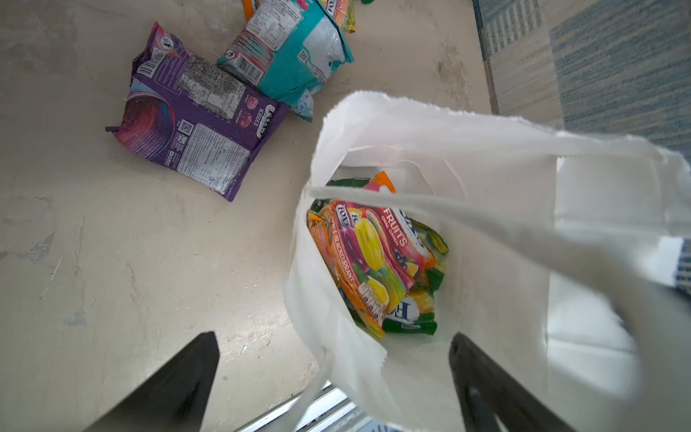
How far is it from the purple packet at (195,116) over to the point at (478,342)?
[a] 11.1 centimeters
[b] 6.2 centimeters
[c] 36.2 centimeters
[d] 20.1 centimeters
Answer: [c]
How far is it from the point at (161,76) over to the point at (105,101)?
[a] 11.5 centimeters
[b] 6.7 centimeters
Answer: [b]
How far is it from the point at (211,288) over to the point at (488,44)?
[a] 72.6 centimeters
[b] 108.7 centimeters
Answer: [a]
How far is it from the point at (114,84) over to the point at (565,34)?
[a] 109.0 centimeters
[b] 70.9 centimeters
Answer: [b]
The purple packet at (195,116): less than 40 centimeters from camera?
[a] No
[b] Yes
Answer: [b]
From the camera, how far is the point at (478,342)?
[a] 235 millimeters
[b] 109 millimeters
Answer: [a]
